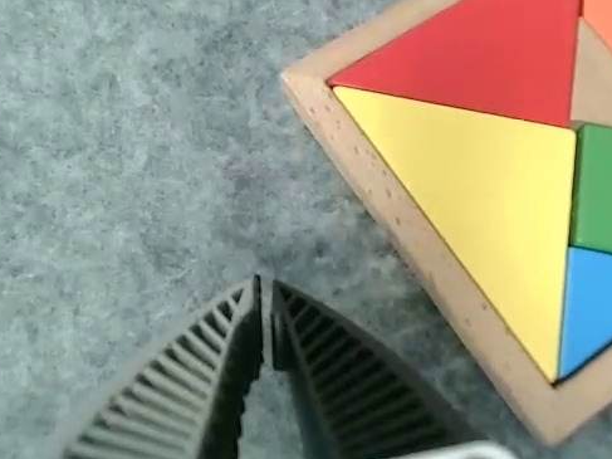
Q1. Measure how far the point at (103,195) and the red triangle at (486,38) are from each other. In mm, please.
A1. 120 millimetres

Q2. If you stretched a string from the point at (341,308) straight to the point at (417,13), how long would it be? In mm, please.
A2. 90 millimetres

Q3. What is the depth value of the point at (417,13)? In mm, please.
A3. 167 millimetres

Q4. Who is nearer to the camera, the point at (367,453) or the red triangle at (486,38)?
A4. The point at (367,453)

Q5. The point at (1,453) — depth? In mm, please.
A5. 149 millimetres

